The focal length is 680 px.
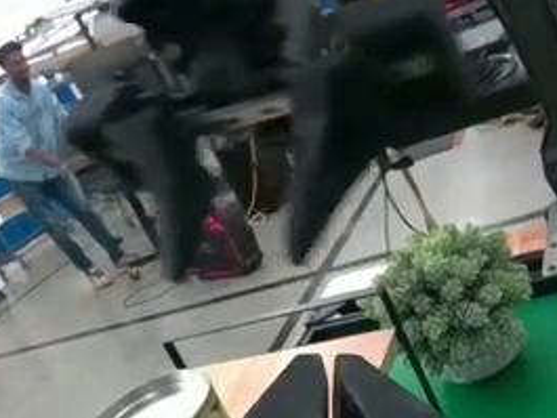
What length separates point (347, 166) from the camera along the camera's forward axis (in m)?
0.288

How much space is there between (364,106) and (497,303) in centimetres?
35.8

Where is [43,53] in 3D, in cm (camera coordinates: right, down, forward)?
(-193.6, -126.9, 566.5)

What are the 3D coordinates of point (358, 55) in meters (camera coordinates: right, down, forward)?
(0.031, -0.058, 0.268)

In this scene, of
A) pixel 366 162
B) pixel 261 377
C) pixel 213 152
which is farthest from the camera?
pixel 261 377

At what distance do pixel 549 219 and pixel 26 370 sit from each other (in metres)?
3.891

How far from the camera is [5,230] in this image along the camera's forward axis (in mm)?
5833

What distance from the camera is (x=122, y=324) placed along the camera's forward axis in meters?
4.096

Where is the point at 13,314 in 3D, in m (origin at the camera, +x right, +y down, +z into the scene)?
(-2.139, 0.850, 5.398)

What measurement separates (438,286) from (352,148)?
32.9cm

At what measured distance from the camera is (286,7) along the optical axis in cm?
30.8

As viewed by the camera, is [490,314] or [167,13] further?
[490,314]

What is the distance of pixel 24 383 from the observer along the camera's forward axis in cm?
390.2

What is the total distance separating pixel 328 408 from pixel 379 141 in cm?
21.2

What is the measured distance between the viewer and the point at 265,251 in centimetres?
424.0

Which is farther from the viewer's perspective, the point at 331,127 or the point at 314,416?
the point at 331,127

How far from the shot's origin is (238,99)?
1.013 ft

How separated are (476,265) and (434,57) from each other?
356 millimetres

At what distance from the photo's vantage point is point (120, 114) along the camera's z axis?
32.5cm

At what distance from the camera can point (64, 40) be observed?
5.703 meters

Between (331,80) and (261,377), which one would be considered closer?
(331,80)

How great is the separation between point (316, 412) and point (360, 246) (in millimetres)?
3564

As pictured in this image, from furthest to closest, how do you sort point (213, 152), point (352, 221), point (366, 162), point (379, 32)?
point (352, 221) → point (213, 152) → point (366, 162) → point (379, 32)
